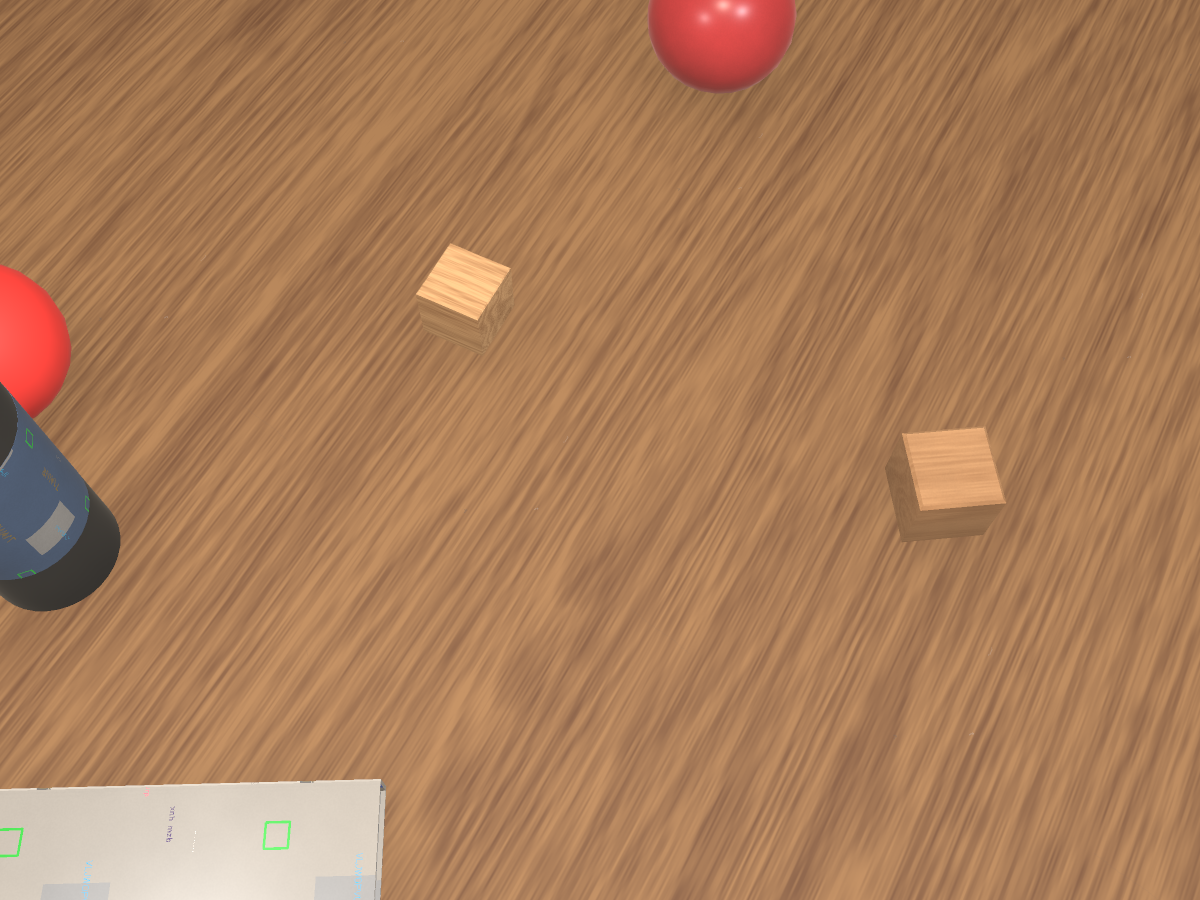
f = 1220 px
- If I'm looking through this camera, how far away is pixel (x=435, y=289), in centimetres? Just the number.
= 59.5
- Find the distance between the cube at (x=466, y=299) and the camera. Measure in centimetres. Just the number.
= 59.2
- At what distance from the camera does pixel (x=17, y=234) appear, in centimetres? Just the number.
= 64.9
